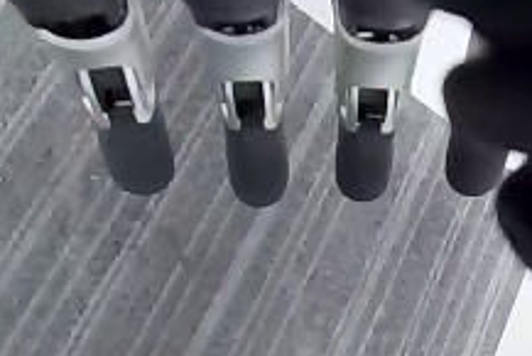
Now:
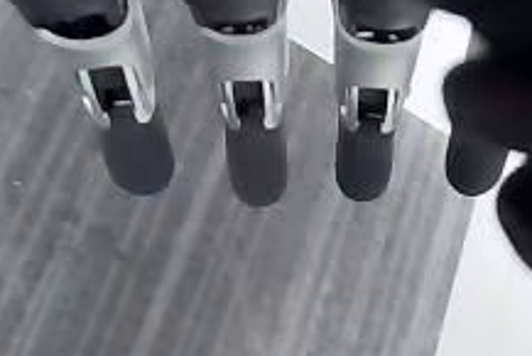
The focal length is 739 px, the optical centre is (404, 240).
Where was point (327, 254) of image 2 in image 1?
[384, 278]
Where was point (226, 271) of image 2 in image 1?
[284, 285]
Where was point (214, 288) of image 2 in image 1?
[270, 301]
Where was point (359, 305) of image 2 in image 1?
[410, 334]
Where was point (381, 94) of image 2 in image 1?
on the gripper
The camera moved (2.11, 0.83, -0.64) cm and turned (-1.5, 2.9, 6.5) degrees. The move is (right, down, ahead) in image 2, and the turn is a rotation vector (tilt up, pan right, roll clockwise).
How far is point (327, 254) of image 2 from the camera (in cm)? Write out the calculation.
In image 1: (384, 278)
Lens distortion: small
With the camera's turn undone = (384, 278) rotated by (1.5, -2.9, -6.5) degrees = (350, 263)
Parallax in x = 350 − 327 = 23 px
Pixels from centre = 350 − 404 = -54 px
Depth = (focal length × move right − pixels from centre × move ahead) ÷ parallax = (739 × 2.11 − (-54) × (-0.64)) ÷ 23 = (1559.29 − 34.56) ÷ 23 = 1524.73 ÷ 23 = 66.3 cm
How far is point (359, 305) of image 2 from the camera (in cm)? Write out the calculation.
In image 1: (410, 334)
Lens distortion: small
With the camera's turn undone = (410, 334) rotated by (1.5, -2.9, -6.5) degrees = (382, 315)
Parallax in x = 382 − 359 = 23 px
Pixels from centre = 382 − 404 = -22 px
Depth = (focal length × move right − pixels from centre × move ahead) ÷ parallax = (739 × 2.11 − (-22) × (-0.64)) ÷ 23 = (1559.29 − 14.08) ÷ 23 = 1545.21 ÷ 23 = 67.2 cm
